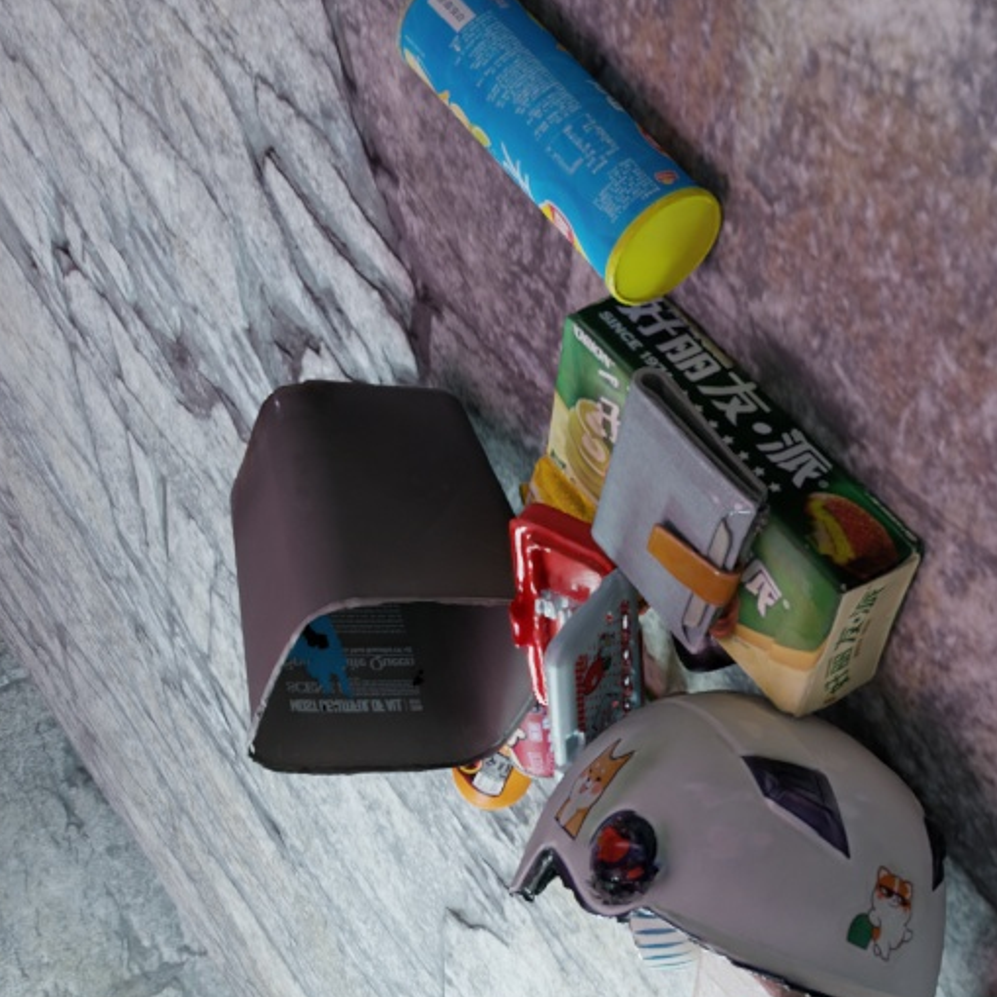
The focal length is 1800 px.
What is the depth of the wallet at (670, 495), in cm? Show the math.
Edge pixels: (638, 372), (700, 651)
Real span: about 15.1 cm
Span in the image = sqrt((700 - 638)^2 + (651 - 372)^2) = 286 px
Depth = focal length * real span / span in the image = 1800 * 15.1 / 286 = 95.0 cm
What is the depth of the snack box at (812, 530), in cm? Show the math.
Edge pixels: (557, 362), (890, 639)
Real span: about 24.0 cm
Span in the image = sqrt((890 - 557)^2 + (639 - 362)^2) = 433 px
Depth = focal length * real span / span in the image = 1800 * 24.0 / 433 = 99.8 cm
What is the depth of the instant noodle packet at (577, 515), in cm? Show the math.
Edge pixels: (535, 465), (586, 599)
Real span: about 9.3 cm
Span in the image = sqrt((586 - 535)^2 + (599 - 465)^2) = 143 px
Depth = focal length * real span / span in the image = 1800 * 9.3 / 143 = 117.1 cm
